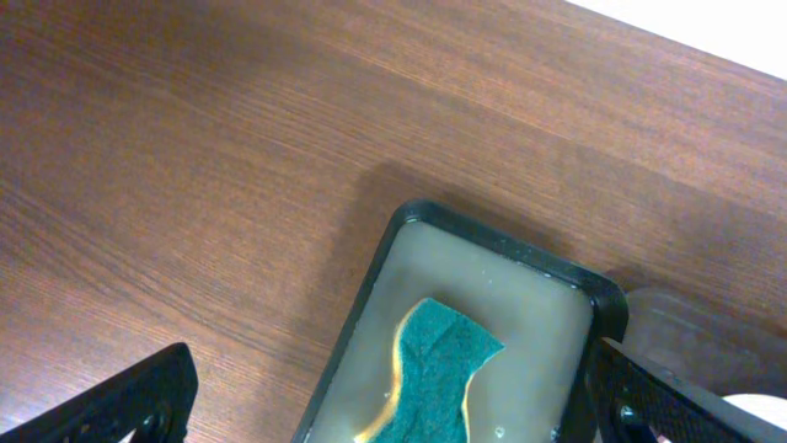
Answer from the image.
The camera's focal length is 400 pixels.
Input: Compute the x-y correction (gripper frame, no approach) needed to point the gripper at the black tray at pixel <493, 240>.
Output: Aligning the claw with the black tray at pixel <493, 240> in the end effector's frame takes 0.080 meters right and 0.083 meters down.
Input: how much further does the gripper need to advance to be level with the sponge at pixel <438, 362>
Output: Around 0.138 meters forward.
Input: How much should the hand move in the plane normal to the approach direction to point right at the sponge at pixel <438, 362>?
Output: To line the gripper up with the sponge at pixel <438, 362> in its own frame, it should move 0.031 meters right and 0.140 meters down.
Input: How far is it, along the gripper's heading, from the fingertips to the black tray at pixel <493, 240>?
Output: 0.213 meters from the fingertips.
